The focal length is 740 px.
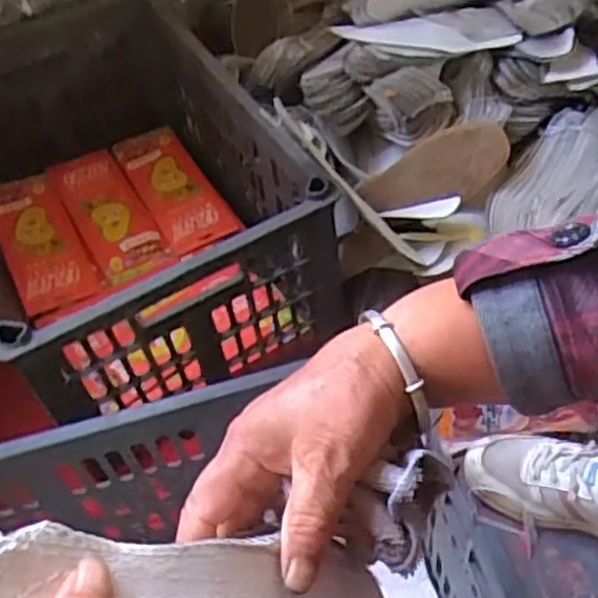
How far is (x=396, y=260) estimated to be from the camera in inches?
32.56

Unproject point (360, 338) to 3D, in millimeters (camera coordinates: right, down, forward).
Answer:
(29, 18, 337)

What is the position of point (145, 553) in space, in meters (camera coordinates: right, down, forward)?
(-0.055, 0.092, 0.269)

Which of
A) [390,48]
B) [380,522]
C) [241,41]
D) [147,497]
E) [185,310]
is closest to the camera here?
[380,522]

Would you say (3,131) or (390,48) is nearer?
(390,48)

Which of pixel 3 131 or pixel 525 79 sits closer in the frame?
pixel 525 79

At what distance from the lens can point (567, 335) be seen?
1.034ft

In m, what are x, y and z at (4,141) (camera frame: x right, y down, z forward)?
(-0.396, -0.212, 1.054)

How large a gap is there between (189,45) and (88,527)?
0.584 meters

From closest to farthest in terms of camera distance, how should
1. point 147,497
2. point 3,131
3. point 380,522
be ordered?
point 380,522
point 147,497
point 3,131

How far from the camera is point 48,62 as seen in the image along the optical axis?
103.4 centimetres

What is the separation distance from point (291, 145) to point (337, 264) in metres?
0.162

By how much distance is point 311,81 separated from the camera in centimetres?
91.1

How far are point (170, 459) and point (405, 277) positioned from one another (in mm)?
359

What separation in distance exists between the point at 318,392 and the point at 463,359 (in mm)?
67

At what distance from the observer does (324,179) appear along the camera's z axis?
729mm

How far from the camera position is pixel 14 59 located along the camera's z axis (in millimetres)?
1002

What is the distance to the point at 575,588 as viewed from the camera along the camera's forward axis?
70.6 centimetres

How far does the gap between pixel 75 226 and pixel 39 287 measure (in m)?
0.118

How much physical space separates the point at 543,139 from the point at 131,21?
571 mm

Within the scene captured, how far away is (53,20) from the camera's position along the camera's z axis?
3.277 ft

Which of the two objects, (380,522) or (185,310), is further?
(185,310)

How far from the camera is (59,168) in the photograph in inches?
43.48
